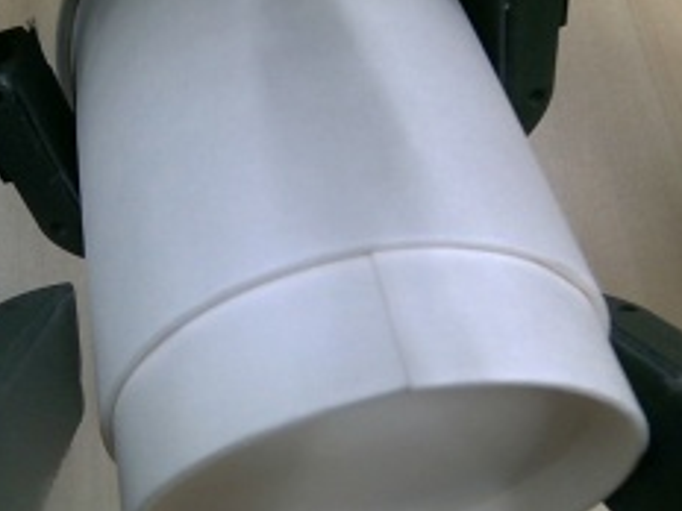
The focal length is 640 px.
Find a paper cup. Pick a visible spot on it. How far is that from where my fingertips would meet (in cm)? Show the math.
Where the fingertips would meet: at (301, 330), depth ≈ 11.2 cm
Paper cup: at (321, 268), depth ≈ 5.7 cm
Ahead = object depth - fingertip depth = 5.7 - 11.2 = -5.5 cm
Right of the fingertips ≈ -0.3 cm
Down from the fingertips ≈ -1.0 cm
Distance = √(ahead² + right² + down²) = √((-5.5)² + (-0.3)² + (-1.0)²) = 5.6 cm
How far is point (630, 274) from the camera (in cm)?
16.0
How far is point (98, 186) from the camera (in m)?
0.077
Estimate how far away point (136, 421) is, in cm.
6.1
